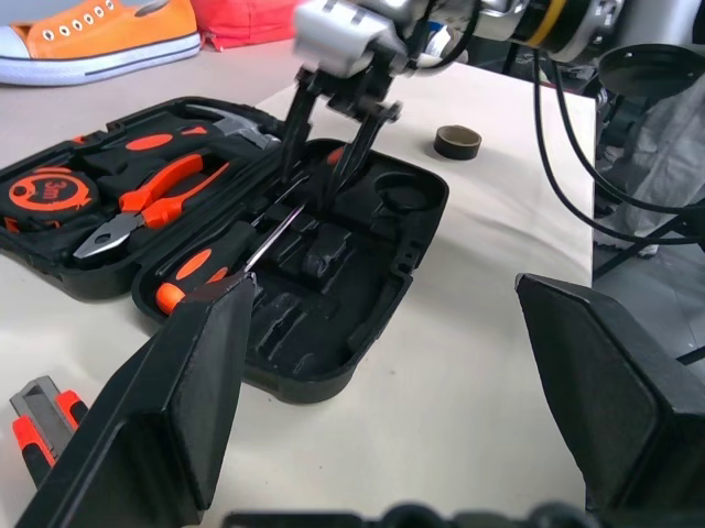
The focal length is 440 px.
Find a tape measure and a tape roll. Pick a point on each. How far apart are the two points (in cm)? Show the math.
Tape measure: pixel (42, 198), depth ≈ 26.6 cm
Tape roll: pixel (456, 142), depth ≈ 46.3 cm
Offset in the image plane ≈ 31.7 cm
Depth offset = 46.3 - 26.6 = 19.7 cm
Total distance = √(offset in the image plane² + depth offset²) = √(31.7² + 19.7²) = 37.3 cm
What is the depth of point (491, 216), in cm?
37.3
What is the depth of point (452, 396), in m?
0.234
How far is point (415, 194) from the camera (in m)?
0.360
